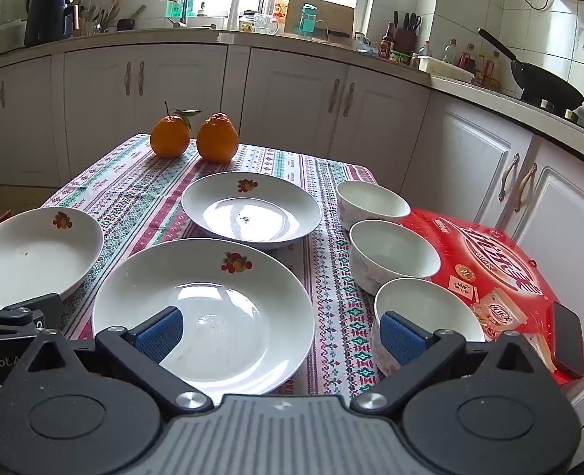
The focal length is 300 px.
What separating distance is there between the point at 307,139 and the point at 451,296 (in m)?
1.039

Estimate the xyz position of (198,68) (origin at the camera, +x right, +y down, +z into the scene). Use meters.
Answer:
(-0.346, -0.641, 0.994)

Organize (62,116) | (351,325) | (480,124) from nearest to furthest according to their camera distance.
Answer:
(351,325) < (480,124) < (62,116)

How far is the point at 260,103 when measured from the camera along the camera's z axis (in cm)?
109.9

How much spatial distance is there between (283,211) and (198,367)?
0.263 metres

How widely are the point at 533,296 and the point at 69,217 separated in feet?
2.287

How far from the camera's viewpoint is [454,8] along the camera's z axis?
103.5 cm

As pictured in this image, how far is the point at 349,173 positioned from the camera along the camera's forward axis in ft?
2.064

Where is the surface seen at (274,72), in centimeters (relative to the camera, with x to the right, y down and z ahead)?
(-6.2, -61.8, 103.0)

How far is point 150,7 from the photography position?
1.146m

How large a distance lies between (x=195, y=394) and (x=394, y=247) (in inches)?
13.25

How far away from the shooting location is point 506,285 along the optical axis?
1.354 feet

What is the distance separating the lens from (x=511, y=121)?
642 millimetres

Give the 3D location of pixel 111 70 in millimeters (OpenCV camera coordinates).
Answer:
(-719, -675, 939)

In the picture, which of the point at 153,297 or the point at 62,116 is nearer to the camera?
the point at 153,297

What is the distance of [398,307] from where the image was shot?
26.5cm

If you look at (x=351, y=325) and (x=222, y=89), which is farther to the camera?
(x=222, y=89)

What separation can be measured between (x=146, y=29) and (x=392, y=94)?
0.992m

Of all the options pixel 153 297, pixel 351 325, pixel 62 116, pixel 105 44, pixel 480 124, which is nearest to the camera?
pixel 153 297

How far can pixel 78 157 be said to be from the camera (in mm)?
1122

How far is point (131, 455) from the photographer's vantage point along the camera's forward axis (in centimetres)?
3.6

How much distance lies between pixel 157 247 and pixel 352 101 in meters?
1.061

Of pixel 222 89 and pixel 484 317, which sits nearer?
pixel 484 317
